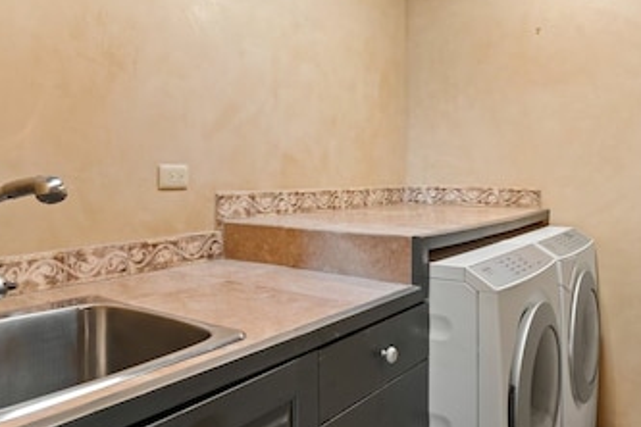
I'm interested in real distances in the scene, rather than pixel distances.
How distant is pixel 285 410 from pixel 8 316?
2.14ft

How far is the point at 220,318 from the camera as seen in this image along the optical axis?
1231 mm

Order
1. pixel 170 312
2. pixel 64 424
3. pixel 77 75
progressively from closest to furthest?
1. pixel 64 424
2. pixel 170 312
3. pixel 77 75

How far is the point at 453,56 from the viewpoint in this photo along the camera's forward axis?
9.72ft

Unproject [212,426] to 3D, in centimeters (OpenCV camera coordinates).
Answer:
(-18, 35, 97)

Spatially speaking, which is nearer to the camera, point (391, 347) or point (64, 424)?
point (64, 424)

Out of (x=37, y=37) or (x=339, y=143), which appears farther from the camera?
(x=339, y=143)

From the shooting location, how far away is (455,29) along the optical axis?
9.66ft

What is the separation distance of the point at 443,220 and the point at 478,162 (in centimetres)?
95

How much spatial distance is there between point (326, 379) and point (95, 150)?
913 mm

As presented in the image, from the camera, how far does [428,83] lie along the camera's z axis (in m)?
3.06

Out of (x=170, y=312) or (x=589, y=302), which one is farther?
(x=589, y=302)

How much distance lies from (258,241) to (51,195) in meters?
0.91

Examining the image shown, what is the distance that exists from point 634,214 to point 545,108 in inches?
24.5

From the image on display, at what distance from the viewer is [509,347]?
154cm

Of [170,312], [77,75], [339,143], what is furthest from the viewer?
[339,143]

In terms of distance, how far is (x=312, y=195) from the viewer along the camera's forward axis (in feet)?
7.96

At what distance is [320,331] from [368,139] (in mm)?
1741

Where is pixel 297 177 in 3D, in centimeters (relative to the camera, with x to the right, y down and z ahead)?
(-10, -16, 234)

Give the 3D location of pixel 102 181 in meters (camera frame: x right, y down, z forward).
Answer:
(-0.63, -0.10, 1.59)

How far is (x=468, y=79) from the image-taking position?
2.91 meters

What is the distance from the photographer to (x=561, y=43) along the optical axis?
2635 mm

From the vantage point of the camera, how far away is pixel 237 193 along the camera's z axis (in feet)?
6.68
